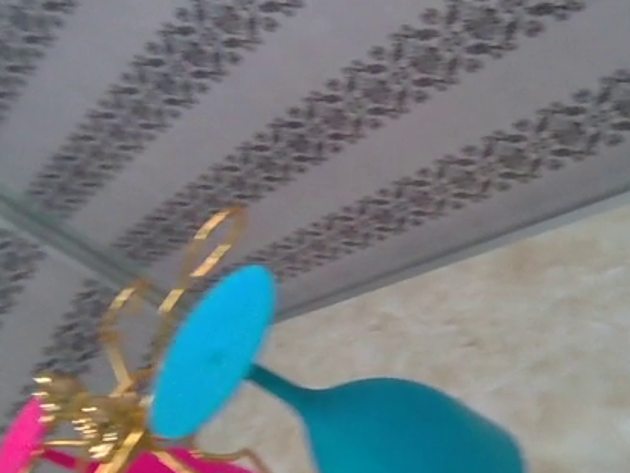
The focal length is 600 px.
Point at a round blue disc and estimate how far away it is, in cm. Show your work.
Pixel: (210, 355)
Edge pixels: (156, 434), (268, 270)
Size in pixels = sqrt((268 - 156)^2 + (434 - 270)^2) = 199 px
True size: about 7.6 cm
Depth = focal length * true size / size in pixels = 600 * 7.6 / 199 = 22.9 cm
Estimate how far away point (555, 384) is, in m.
0.49
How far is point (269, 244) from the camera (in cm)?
81.0
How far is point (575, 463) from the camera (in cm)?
44.4
